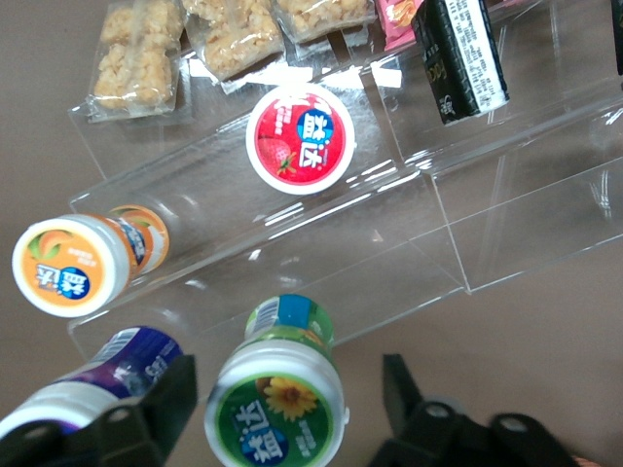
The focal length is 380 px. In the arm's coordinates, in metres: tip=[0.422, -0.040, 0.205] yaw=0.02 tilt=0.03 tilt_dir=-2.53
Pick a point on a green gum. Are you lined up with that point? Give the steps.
Green gum: pixel (277, 413)
Going straight down, the gripper lands at: (292, 362)
Gap right in the picture ≈ -0.005 m
Gap up in the picture ≈ -0.013 m
Picture right, in the arm's axes = (cos(yaw), sin(yaw)) = (cos(0.02), sin(0.02)) = (1.000, 0.020)
Picture up, in the arm's axes = (-sin(yaw), cos(yaw)) = (-0.020, 1.000)
Move = gap right · picture right + gap up · picture up = -0.005 · (1.000, 0.020) + (-0.013) · (-0.020, 1.000) = (-0.005, -0.013) m
Target = tip + move = (0.422, -0.040) + (-0.005, -0.013) = (0.417, -0.053) m
Length of the move = √((-0.005)² + (-0.013)²) = 0.014 m
Lined up (within 0.02 m)? 0.014 < 0.02, so yes
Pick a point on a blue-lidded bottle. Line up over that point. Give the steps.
Blue-lidded bottle: pixel (87, 389)
Going straight down, the gripper lands at: (292, 362)
Gap right in the picture ≈ -0.086 m
Gap up in the picture ≈ -0.009 m
Picture right, in the arm's axes = (cos(yaw), sin(yaw)) = (cos(0.02), sin(0.02)) = (1.000, 0.020)
Picture up, in the arm's axes = (-sin(yaw), cos(yaw)) = (-0.020, 1.000)
Move = gap right · picture right + gap up · picture up = -0.086 · (1.000, 0.020) + (-0.009) · (-0.020, 1.000) = (-0.086, -0.011) m
Target = tip + move = (0.422, -0.040) + (-0.086, -0.011) = (0.336, -0.051) m
Length of the move = √((-0.086)² + (-0.011)²) = 0.087 m
Lined up to begin with (within 0.02 m)? 0.087 ≥ 0.02, so no
